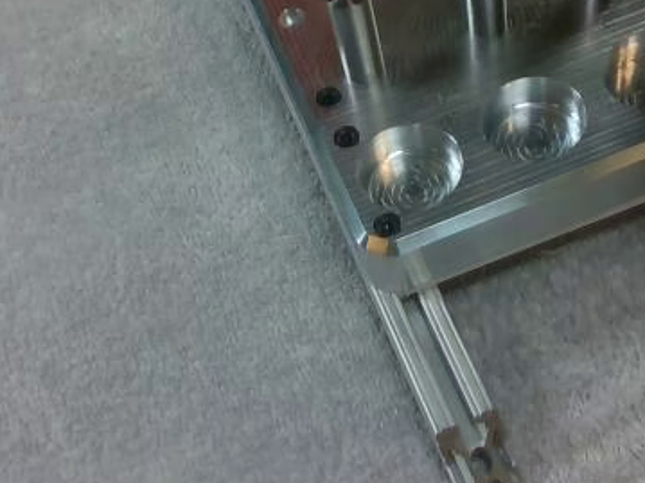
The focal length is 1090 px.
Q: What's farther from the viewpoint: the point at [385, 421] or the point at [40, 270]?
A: The point at [40, 270]
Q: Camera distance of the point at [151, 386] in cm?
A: 44.9 centimeters
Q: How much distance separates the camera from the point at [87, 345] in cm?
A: 46.4 centimeters
